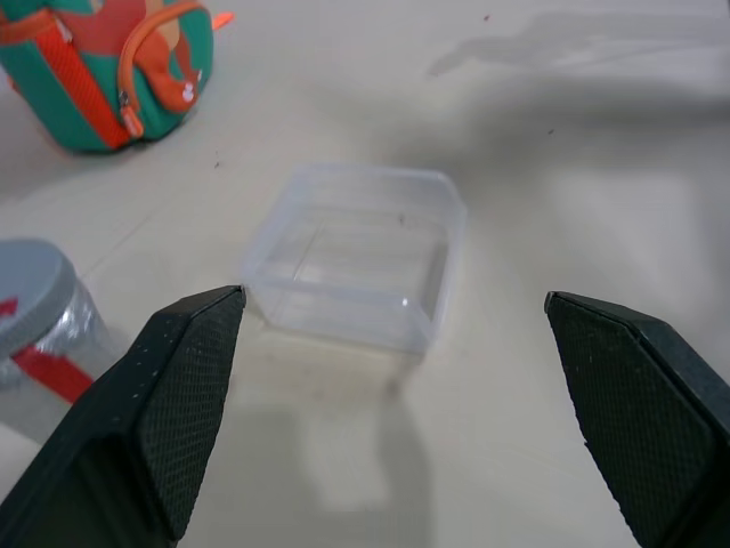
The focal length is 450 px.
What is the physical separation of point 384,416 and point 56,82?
32.5 cm

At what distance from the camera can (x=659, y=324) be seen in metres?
0.074

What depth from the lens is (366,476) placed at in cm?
18.5

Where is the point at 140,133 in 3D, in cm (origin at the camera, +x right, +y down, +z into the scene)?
(-17.9, -11.4, 35.6)

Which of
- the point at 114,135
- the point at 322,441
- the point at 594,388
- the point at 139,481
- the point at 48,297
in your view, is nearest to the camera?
the point at 139,481

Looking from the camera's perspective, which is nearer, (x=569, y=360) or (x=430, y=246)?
(x=569, y=360)

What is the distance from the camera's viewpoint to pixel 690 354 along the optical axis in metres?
0.067

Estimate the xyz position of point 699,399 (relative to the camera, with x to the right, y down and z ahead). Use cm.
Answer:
(4.5, 1.7, 6.0)

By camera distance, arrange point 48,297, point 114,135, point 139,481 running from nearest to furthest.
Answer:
point 139,481, point 48,297, point 114,135

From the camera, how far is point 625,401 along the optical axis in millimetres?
73

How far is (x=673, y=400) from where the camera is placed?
63 mm

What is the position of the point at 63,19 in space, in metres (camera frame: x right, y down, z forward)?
(-0.204, -0.173, 0.300)

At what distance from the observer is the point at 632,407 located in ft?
0.234

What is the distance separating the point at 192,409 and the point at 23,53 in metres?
0.350

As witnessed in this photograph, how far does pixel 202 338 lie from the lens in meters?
0.077

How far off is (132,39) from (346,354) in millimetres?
284

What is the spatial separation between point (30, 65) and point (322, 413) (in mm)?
313

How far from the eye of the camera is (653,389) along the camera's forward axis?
0.219 ft

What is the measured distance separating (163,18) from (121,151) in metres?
0.113

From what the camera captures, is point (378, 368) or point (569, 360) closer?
point (569, 360)

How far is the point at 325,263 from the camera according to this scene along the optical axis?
0.262m

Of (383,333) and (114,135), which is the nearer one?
(383,333)
